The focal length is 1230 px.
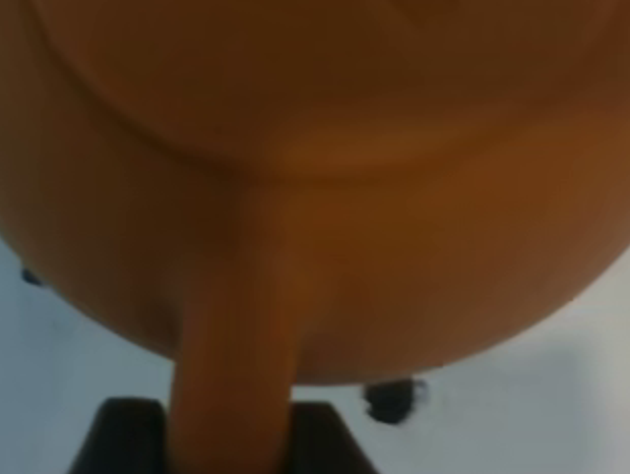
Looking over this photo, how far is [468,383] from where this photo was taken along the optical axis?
0.718 ft

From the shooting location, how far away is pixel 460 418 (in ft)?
0.72

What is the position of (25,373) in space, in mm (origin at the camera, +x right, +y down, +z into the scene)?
(-55, 26, 235)

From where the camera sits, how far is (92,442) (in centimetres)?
10.9

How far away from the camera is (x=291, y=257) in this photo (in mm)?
103

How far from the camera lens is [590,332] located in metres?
0.22

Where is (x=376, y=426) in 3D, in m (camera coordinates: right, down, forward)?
(0.011, 0.033, 0.223)

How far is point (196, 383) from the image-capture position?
0.321 feet

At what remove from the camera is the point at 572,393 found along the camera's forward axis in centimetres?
21.6

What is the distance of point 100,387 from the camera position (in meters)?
0.23

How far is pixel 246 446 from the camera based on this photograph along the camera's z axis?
97 mm

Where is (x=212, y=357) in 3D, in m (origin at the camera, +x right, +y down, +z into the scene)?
(-0.008, 0.010, 0.098)
